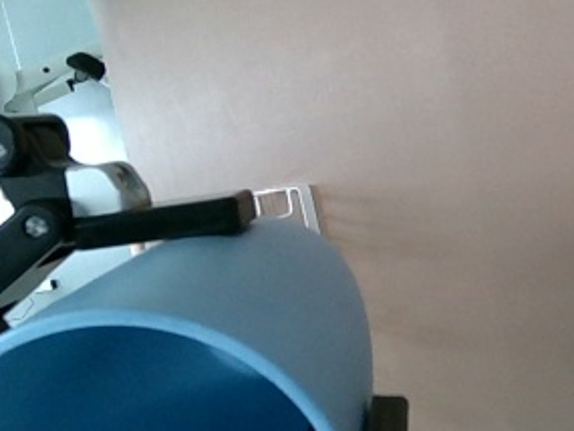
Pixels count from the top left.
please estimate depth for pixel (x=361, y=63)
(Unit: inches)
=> Somewhere near 28.3 inches.
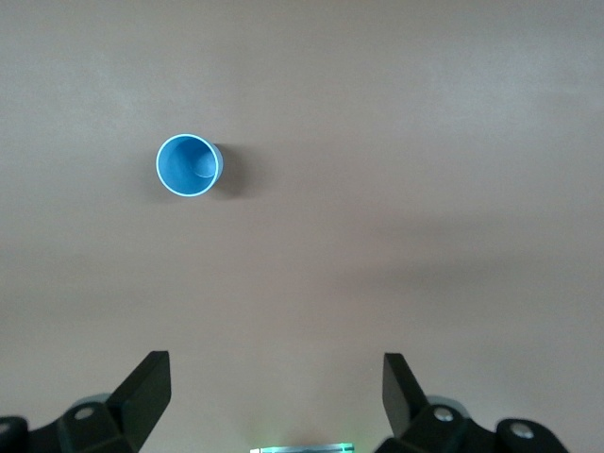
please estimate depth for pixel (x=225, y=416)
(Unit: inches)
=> Somewhere near 26.0 inches.
